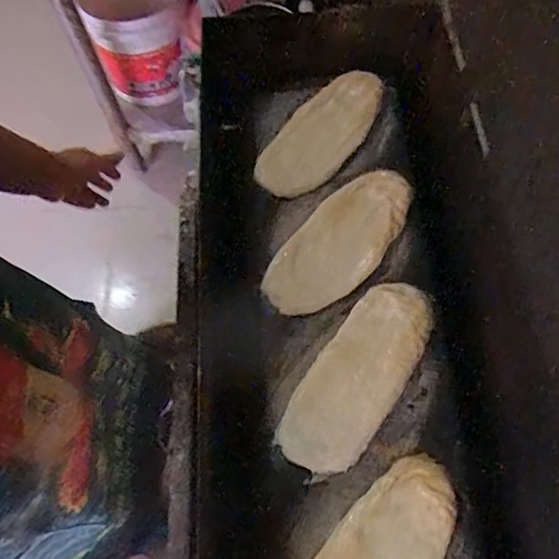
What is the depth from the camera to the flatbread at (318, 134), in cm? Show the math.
Edge pixels: (374, 74), (269, 193)
True size across the view ≈ 18.4 cm
Size in the image = sqrt((374 - 269)^2 + (193 - 74)^2) = 159 px
Focal length ≈ 530 px
Distance = focal length * true size / size in the image = 530 * 18.4 / 159 = 61.3 cm
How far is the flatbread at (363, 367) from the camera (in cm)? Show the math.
Edge pixels: (414, 286), (297, 465)
True size across the view ≈ 19.9 cm
Size in the image = sqrt((414 - 297)^2 + (465 - 286)^2) = 214 px
Distance = focal length * true size / size in the image = 530 * 19.9 / 214 = 49.3 cm
